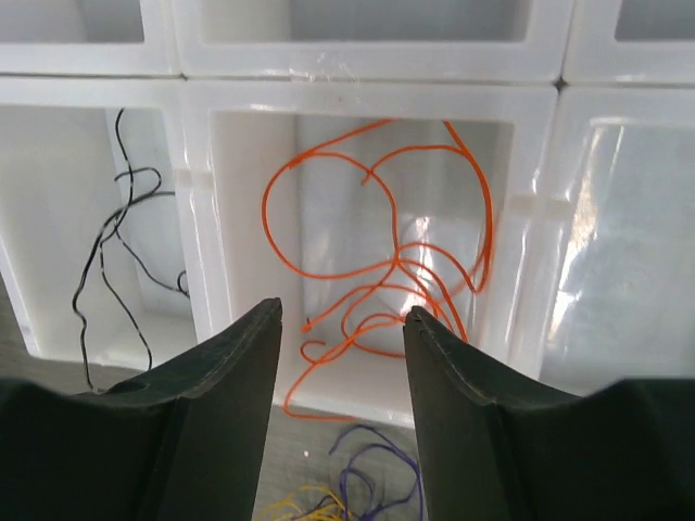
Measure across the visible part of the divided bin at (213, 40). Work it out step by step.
Real size ~ 11.6 cm
Opposite edges: (178, 41), (565, 41)
Size in the image = 565 - 178 = 387 px
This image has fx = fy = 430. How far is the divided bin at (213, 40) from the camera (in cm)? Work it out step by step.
Depth = focal length * real size / size in the image = 430 * 11.6 / 387 = 12.9 cm
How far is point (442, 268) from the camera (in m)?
0.226
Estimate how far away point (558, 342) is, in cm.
22.5
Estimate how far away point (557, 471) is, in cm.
4.9
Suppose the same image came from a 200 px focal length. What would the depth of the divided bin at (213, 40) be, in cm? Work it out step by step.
Depth = focal length * real size / size in the image = 200 * 11.6 / 387 = 6.0 cm
